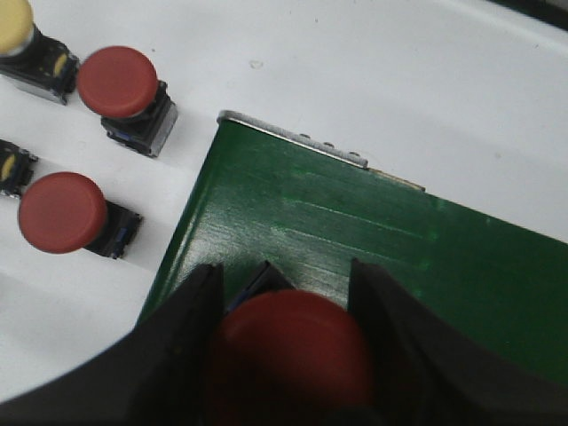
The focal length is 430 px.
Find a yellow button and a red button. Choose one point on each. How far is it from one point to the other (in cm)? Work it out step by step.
Yellow button: at (16, 15), depth ≈ 21.7 cm
Red button: at (62, 215), depth ≈ 20.0 cm
Offset across the image ≈ 10.3 cm
Depth offset = 21.7 − 20.0 = 1.7 cm
Straight-line distance = √(offset across the image² + depth offset²) = √(10.3² + 1.7²) = 10.4 cm
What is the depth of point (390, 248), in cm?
21.6
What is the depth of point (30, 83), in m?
0.260
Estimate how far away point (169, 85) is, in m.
0.294
